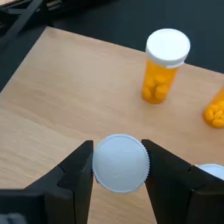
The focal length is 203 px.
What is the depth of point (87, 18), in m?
0.434
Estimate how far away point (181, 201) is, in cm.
6.3
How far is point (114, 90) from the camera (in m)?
0.185
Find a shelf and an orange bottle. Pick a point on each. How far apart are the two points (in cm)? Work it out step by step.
Shelf: at (52, 112), depth: about 18.2 cm
Orange bottle: at (121, 162), depth: about 8.9 cm
Offset across the image: about 5.5 cm
Depth offset = 18.2 - 8.9 = 9.3 cm
Straight-line distance = sqrt(offset across the image^2 + depth offset^2) = sqrt(5.5^2 + 9.3^2) = 10.8 cm
